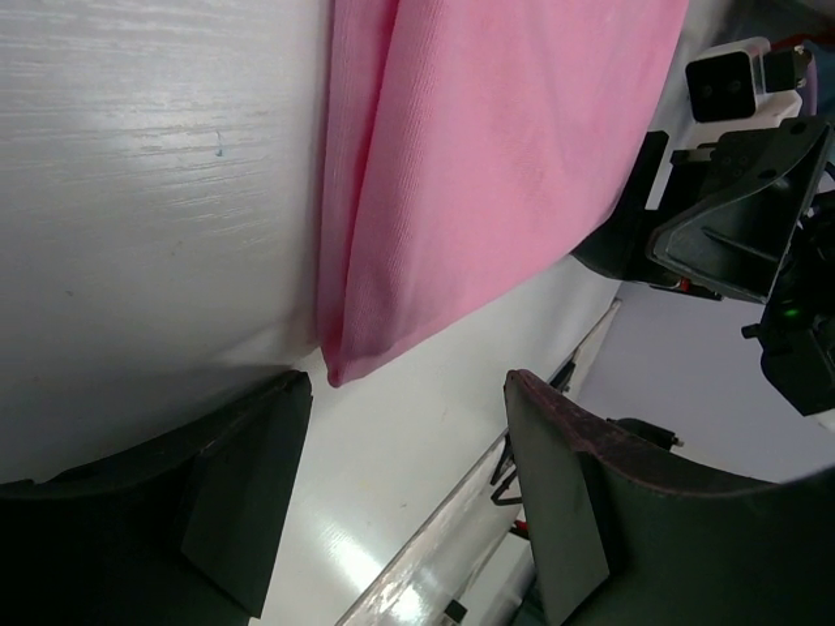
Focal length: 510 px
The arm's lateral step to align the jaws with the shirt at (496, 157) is one inch right.
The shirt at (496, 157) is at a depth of six inches.
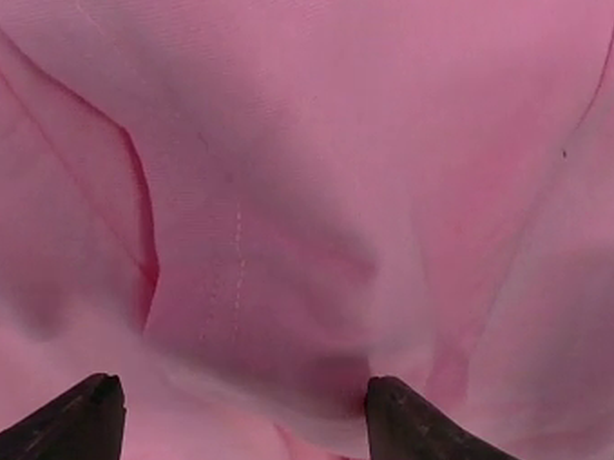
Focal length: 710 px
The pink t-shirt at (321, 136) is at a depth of six inches.
